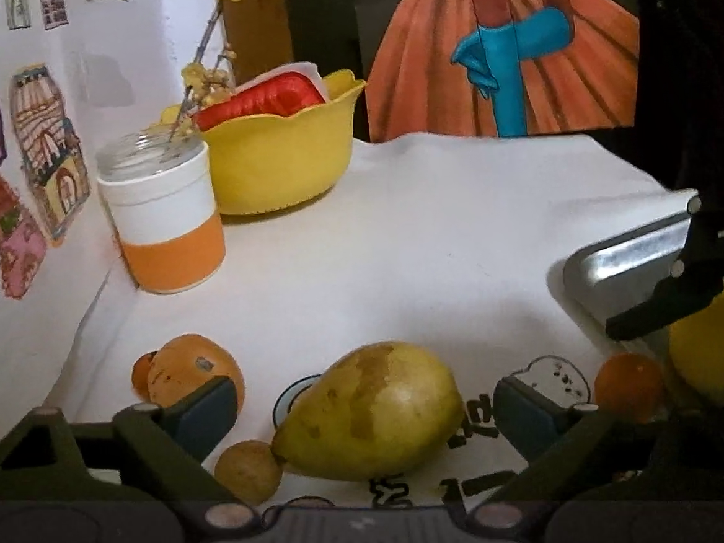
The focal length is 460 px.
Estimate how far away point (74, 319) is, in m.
0.224
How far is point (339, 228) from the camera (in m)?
0.374
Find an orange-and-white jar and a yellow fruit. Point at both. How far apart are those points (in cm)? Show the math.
Orange-and-white jar: pixel (154, 181), depth ≈ 26.8 cm
Yellow fruit: pixel (385, 408), depth ≈ 15.2 cm
Difference in the image plane ≈ 17.4 cm
Depth difference = 26.8 - 15.2 = 11.6 cm
Distance = √(difference in the image plane² + depth difference²) = √(17.4² + 11.6²) = 20.9 cm
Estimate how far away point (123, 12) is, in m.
0.330
